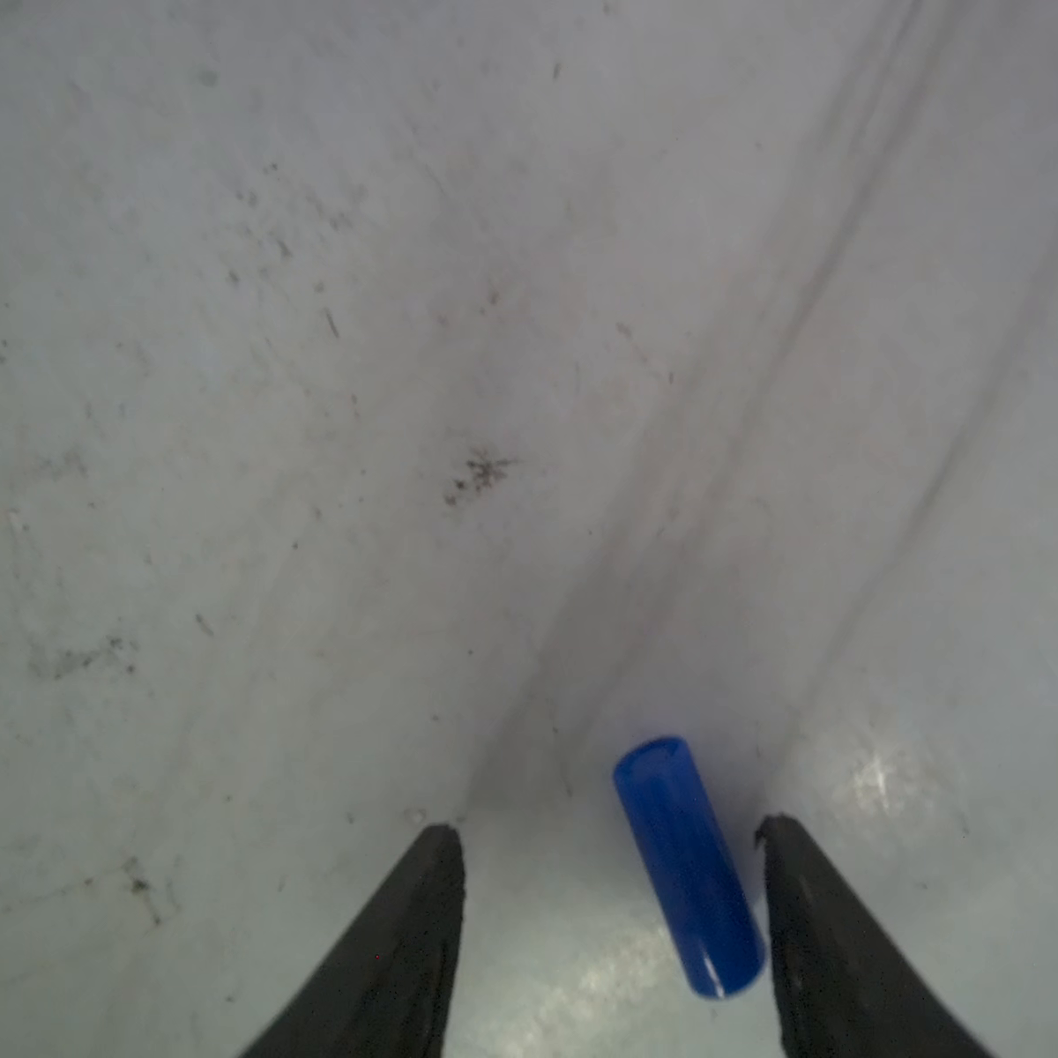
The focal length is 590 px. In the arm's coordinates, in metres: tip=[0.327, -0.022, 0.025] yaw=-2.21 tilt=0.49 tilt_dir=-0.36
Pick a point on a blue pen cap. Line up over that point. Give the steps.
Blue pen cap: pixel (671, 817)
Spot straight below the gripper: (606, 819)
Offset right in the picture: about 0.011 m
Offset up in the picture: about 0.004 m
Picture right, in the arm's axes = (cos(yaw), sin(yaw)) = (cos(-2.21), sin(-2.21)) = (-0.597, -0.803)
Picture up, in the arm's axes = (-sin(yaw), cos(yaw)) = (0.803, -0.597)
Move = offset right * picture right + offset up * picture up = 0.011 * (-0.597, -0.803) + 0.004 * (0.803, -0.597) = (-0.003, -0.011) m
Goal = tip + move = (0.327, -0.022) + (-0.003, -0.011) = (0.324, -0.033) m
Length of the move = sqrt((-0.003)^2 + (-0.011)^2) = 0.011 m
Lined up before moving (within 0.02 m)? 0.011 < 0.02, so yes
